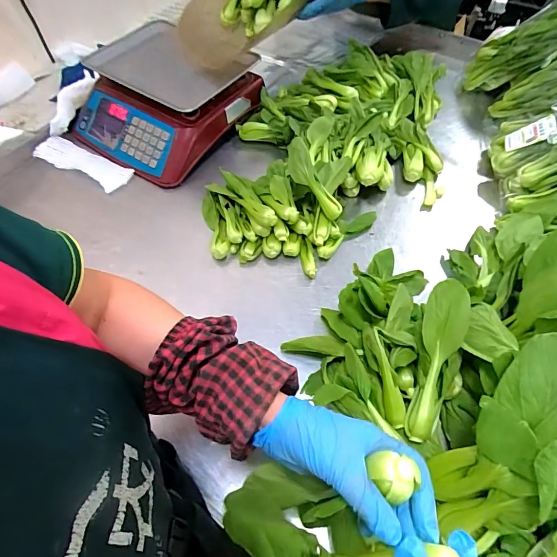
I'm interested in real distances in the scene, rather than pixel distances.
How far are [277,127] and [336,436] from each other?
2.218 ft

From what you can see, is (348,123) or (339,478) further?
(348,123)

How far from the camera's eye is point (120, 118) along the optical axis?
2.769ft

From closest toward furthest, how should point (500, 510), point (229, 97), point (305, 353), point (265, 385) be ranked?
1. point (265, 385)
2. point (500, 510)
3. point (305, 353)
4. point (229, 97)

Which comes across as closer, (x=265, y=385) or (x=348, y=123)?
(x=265, y=385)

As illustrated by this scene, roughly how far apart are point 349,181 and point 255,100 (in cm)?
32.6

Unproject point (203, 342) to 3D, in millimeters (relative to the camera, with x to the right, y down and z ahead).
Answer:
(-70, 59, 360)

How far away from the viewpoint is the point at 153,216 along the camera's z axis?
2.528 ft

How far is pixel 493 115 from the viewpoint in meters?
0.83

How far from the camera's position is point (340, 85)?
0.88 meters

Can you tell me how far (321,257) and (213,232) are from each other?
0.21m

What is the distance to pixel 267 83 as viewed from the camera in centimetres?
97.0

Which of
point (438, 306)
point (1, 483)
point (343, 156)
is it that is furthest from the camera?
point (343, 156)

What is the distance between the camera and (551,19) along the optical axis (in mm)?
744

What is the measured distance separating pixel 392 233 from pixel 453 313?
26.9 cm

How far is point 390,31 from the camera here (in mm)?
996

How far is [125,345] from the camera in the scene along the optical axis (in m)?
0.37

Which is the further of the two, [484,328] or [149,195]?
[149,195]

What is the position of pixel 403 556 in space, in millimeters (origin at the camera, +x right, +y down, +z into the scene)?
(87, 193, 268)

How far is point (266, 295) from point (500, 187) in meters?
0.48

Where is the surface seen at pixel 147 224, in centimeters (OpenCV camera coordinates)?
(-25.6, -10.6, 76.2)

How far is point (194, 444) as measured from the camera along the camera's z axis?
53.1 centimetres

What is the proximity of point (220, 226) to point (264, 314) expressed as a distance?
19.8 centimetres
